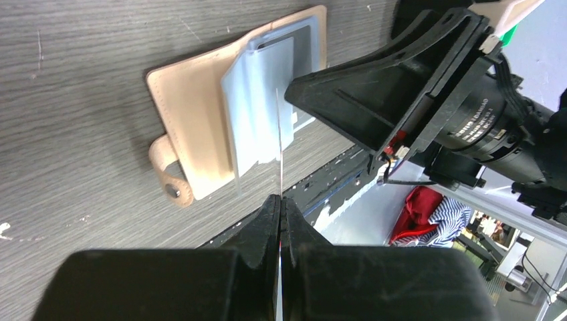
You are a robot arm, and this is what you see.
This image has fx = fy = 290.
Query: Check if point (390,19) is closer to camera than the point @ (194,114). Yes or no?
Result: No.
Query: Depth of point (535,170) from the viewer?
Result: 0.20 metres.
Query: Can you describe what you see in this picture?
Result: I see a dark gripper over a wooden surface, where a tan case-like item with a pale blue lining lies near a black robotic gripper reaching in from the right, with some cloth items in the background below.
Query: What is the distance between point (479,16) and the point @ (194,114), measured point to point?
Result: 0.18 metres.
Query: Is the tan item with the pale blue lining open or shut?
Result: Open
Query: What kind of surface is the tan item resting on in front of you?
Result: It is resting on a greyish-brown surface with a wood-grain look.
Query: Give me the range from the camera to point (479,16).
Result: 0.16 metres.
